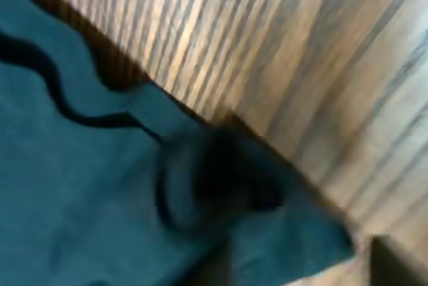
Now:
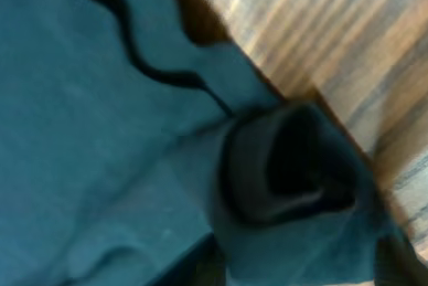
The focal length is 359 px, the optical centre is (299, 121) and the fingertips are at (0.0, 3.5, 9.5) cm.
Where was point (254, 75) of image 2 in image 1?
[177, 107]
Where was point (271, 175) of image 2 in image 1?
[199, 189]
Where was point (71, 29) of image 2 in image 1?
[10, 95]
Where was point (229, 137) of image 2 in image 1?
[162, 163]
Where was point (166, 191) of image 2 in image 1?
[121, 223]
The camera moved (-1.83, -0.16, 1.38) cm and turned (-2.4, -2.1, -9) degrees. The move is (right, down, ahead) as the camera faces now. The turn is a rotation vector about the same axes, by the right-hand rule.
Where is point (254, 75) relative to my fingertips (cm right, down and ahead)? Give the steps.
Same point in image 1: (177, 107)
Lens distortion: small
With the camera's turn undone = (177, 107) rotated by (2.4, 2.1, 9) degrees = (196, 74)
Disparity in x = 196 - 254 = -58 px
Pixels from centre = 196 - 299 = -103 px
Depth = (focal length * move right - pixels from centre * move ahead) / disparity = (359 * (-1.83) - (-103) * 1.38) / (-58) = (-656.97 - (-142.14)) / (-58) = -514.83 / (-58) = 8.9 cm
Right of the camera = (x - centre x) * depth / focal length = (254 - 299) * 8.9 / 359 = -1.1 cm
Down from the camera = (y - centre y) * depth / focal length = (75 - 121) * 8.9 / 359 = -1.1 cm
From the fingertips = (right, down, depth) - fingertips = (-1.1, -1.1, 8.9) - (0.0, 3.5, 9.5) = (-1.1, -4.6, -0.6) cm
Between the fingers? no
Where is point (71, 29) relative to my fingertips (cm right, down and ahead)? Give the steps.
Same point in image 1: (10, 95)
Lens distortion: small
With the camera's turn undone = (10, 95) rotated by (2.4, 2.1, 9) degrees = (38, 38)
Disparity in x = 38 - 71 = -33 px
Pixels from centre = 38 - 299 = -261 px
Depth = (focal length * move right - pixels from centre * move ahead) / disparity = (359 * (-1.83) - (-261) * 1.38) / (-33) = (-656.97 - (-360.18)) / (-33) = -296.79 / (-33) = 9.0 cm
Right of the camera = (x - centre x) * depth / focal length = (71 - 299) * 9.0 / 359 = -5.7 cm
Down from the camera = (y - centre y) * depth / focal length = (29 - 121) * 9.0 / 359 = -2.3 cm
From the fingertips = (right, down, depth) - fingertips = (-5.7, -2.3, 9.0) - (0.0, 3.5, 9.5) = (-5.7, -5.8, -0.5) cm
Between the fingers? no
